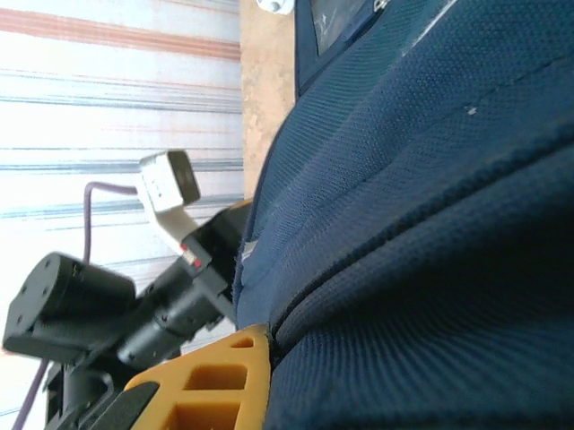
<question>Say the depth of the spot at pixel (233,173). A rough figure will do.</question>
<answer>29 inches</answer>
<question>Measure how far the spot at pixel (224,236) and the spot at pixel (231,119) are from each other. A rough figure will do.</question>
<answer>20 inches</answer>
<question>What's the distance to the spot at pixel (224,236) from the camera position? A rough figure will do.</question>
<answer>10 inches</answer>
<question>How long would a straight line from the spot at pixel (61,60) to the spot at pixel (193,193) be? A rough figure will do.</question>
<answer>19 inches</answer>
